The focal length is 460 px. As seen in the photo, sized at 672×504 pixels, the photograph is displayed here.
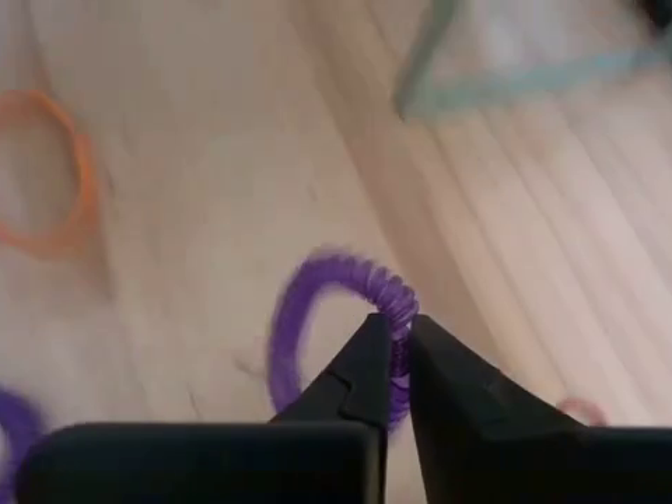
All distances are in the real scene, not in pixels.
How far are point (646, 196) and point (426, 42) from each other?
16.6 centimetres

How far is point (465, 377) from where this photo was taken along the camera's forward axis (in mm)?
71

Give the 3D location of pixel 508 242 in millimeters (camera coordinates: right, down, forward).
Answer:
(86, -5, 220)

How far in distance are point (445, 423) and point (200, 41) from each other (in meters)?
0.217

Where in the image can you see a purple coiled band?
(339,315)

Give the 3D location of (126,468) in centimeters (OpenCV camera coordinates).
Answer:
(-1.6, 1.7, 3.5)

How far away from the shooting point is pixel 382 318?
103 mm

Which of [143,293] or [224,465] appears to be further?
[143,293]

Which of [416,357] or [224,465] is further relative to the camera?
[416,357]

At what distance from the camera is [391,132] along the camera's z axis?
23.0 centimetres

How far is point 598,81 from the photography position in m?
0.284

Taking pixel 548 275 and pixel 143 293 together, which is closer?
pixel 143 293

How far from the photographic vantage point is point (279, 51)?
0.764ft

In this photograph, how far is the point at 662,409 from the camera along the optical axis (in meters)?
0.204

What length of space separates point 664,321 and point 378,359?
0.219 m

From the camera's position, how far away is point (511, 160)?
242 millimetres

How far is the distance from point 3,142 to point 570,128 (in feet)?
0.928

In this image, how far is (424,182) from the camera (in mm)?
223
